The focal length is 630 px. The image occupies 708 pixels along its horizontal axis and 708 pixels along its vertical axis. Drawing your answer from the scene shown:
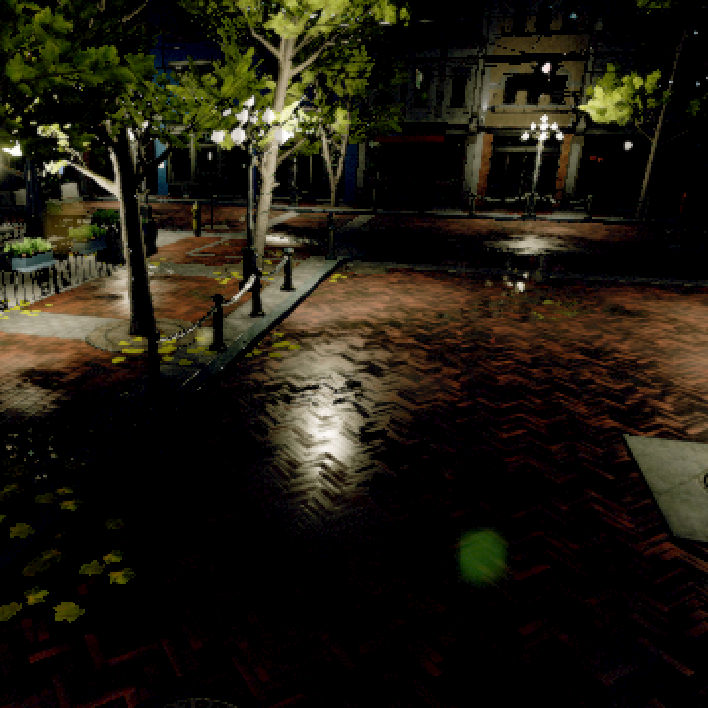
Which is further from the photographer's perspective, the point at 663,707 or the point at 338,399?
the point at 338,399

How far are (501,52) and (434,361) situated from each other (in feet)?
79.2

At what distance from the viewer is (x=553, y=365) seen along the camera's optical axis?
9.71m

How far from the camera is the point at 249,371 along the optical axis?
28.9 feet

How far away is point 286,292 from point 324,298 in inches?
31.2

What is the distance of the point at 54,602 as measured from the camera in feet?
13.7

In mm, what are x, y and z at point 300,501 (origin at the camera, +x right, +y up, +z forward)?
(-515, -1358, 5692)

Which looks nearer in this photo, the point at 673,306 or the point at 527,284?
the point at 673,306

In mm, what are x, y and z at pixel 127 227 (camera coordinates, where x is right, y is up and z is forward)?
(-3408, 1872, 9092)

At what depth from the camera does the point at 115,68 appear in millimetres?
3138

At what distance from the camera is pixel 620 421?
792 cm

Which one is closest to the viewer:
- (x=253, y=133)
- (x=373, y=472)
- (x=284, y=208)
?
(x=373, y=472)

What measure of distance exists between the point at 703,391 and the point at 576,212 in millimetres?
21083

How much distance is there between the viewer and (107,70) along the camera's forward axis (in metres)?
3.14

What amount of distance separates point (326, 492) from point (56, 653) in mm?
2768

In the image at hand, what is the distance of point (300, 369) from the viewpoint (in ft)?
29.5

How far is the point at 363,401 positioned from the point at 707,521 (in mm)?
3716

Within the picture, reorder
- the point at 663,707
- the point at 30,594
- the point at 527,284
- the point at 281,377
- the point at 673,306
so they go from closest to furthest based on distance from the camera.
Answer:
the point at 663,707
the point at 30,594
the point at 281,377
the point at 673,306
the point at 527,284

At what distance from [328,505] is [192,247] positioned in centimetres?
1369

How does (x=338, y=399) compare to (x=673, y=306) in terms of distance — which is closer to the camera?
(x=338, y=399)

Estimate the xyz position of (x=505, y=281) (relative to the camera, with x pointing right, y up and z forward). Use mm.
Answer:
(3363, 1644, 15333)

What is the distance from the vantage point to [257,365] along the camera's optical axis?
29.7 feet

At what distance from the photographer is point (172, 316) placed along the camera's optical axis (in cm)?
1091
